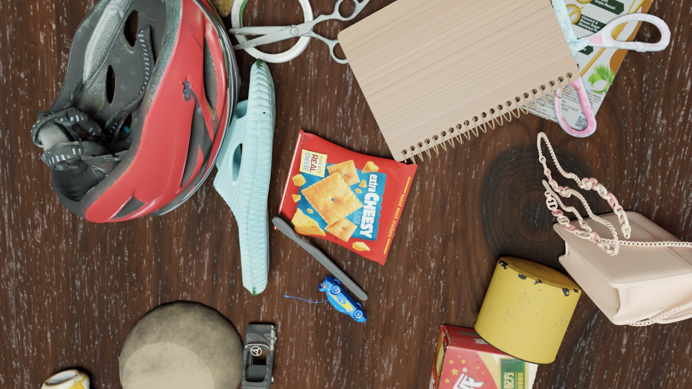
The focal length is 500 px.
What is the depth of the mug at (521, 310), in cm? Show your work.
Edges: (545, 265), (509, 355)
Actual size across the line of sight ~ 11.6 cm
Size in pixels = sqrt((545 - 509)**2 + (355 - 265)**2) = 97 px
Depth = focal length * actual size / size in pixels = 500 * 11.6 / 97 = 59.8 cm
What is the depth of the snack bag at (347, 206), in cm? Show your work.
Edges: (286, 179), (400, 215)
Actual size across the line of sight ~ 14.5 cm
Size in pixels = sqrt((400 - 286)**2 + (215 - 179)**2) = 120 px
Depth = focal length * actual size / size in pixels = 500 * 14.5 / 120 = 60.4 cm
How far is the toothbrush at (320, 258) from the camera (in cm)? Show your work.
Edges: (273, 217), (367, 298)
Actual size across the line of sight ~ 15.5 cm
Size in pixels = sqrt((367 - 273)**2 + (298 - 217)**2) = 124 px
Depth = focal length * actual size / size in pixels = 500 * 15.5 / 124 = 62.5 cm
